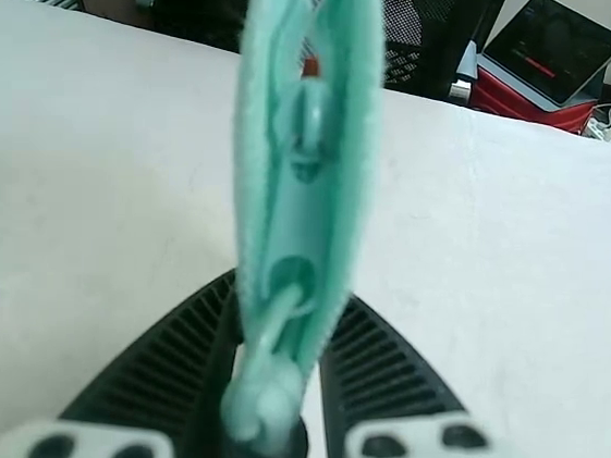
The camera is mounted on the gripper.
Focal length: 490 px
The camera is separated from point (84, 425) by 8.0 cm.
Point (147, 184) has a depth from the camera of 32.8 cm.
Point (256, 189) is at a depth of 9.2 cm.
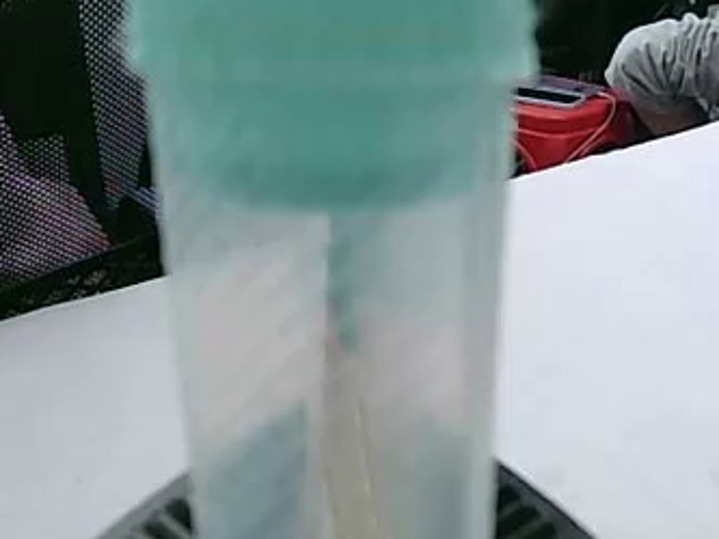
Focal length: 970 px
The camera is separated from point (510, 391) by 42.3 cm.
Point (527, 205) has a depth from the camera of 62.1 cm.
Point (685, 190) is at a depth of 62.9 cm.
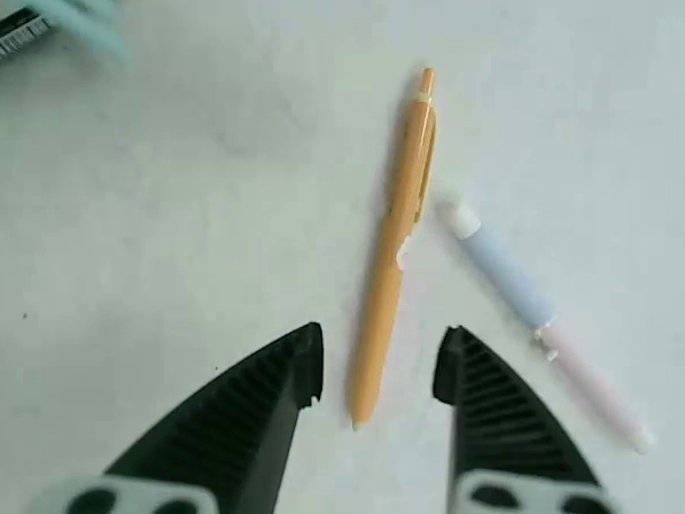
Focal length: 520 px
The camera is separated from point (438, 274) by 22.4 cm.
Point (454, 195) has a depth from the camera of 22.0 cm.
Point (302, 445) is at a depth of 22.5 cm.
